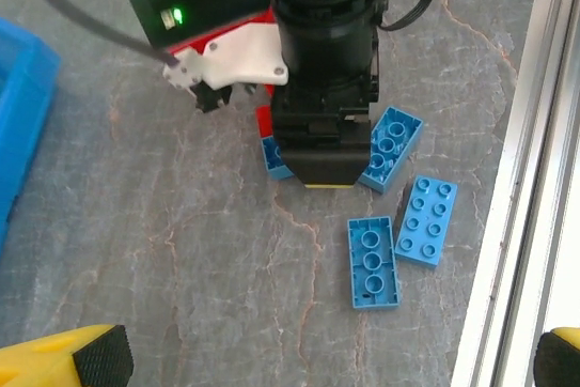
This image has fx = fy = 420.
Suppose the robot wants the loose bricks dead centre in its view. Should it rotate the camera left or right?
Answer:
right
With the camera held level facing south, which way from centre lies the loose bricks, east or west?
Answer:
west
